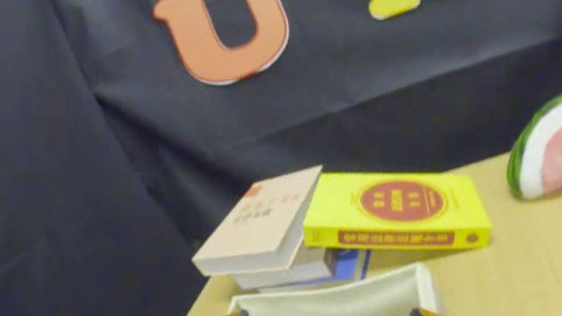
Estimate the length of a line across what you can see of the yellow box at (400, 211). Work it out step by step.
True span ≈ 26.7 cm
Endpoints: (308, 210), (485, 212)
Span in the image = √((485 − 308)² + (212 − 210)²) = 177 px
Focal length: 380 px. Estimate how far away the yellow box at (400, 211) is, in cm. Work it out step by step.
Depth = focal length × true span ÷ span in the image = 380 × 26.7 ÷ 177 = 57.3 cm
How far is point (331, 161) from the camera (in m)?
0.92
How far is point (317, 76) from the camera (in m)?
0.85
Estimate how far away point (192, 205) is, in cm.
102.4
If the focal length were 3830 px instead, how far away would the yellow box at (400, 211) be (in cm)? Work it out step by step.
Depth = focal length × true span ÷ span in the image = 3830 × 26.7 ÷ 177 = 577.7 cm
